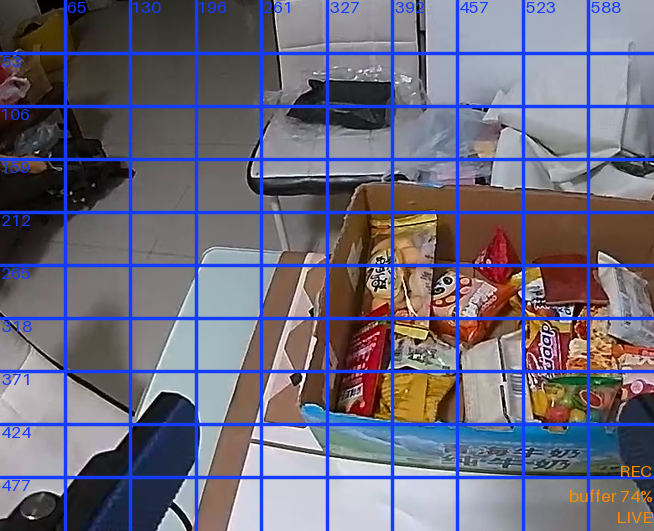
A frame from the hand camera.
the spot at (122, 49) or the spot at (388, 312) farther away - the spot at (122, 49)
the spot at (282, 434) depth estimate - 0.459 m
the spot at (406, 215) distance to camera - 0.515 m
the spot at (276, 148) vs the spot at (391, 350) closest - the spot at (391, 350)
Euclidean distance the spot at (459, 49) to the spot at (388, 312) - 0.833 m
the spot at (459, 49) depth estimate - 1.070 m
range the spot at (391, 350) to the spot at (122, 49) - 3.134 m
